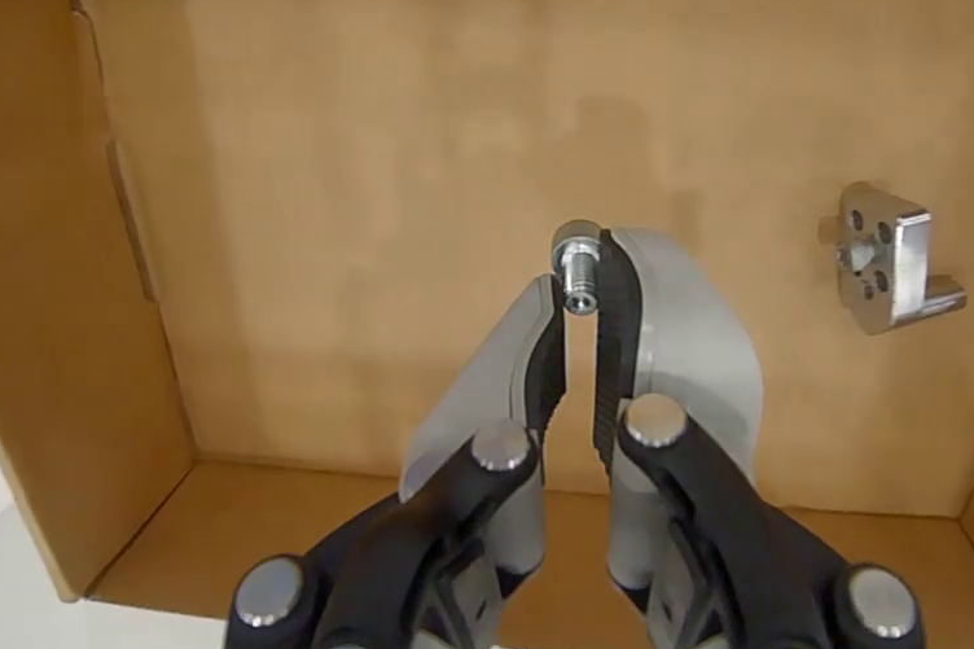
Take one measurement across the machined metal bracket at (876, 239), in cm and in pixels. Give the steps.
Real size ≈ 4.3 cm
Endpoints: (852, 184), (914, 321)
Apparent size = √((914 - 852)² + (321 - 184)²) = 150 px
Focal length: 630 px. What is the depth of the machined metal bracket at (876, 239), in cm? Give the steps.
Distance = focal length · real size / apparent size = 630 · 4.3 / 150 = 18.1 cm
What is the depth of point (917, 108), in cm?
17.6
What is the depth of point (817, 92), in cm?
17.5
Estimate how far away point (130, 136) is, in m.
0.18
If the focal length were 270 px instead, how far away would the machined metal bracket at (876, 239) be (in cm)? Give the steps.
Distance = focal length · real size / apparent size = 270 · 4.3 / 150 = 7.7 cm
